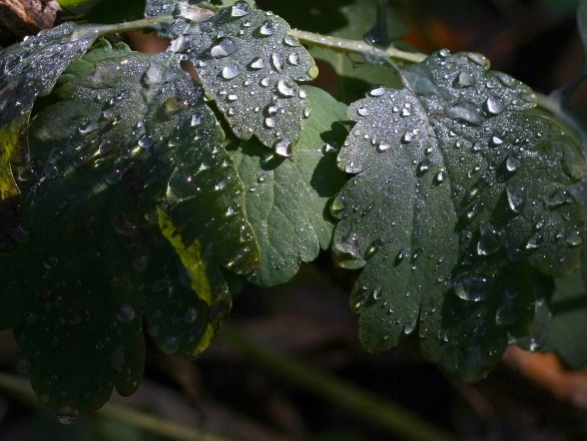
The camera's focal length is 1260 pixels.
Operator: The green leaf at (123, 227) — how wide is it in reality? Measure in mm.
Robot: 36 mm
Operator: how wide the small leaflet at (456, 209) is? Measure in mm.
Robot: 40 mm
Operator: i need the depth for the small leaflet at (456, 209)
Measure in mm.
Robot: 203 mm
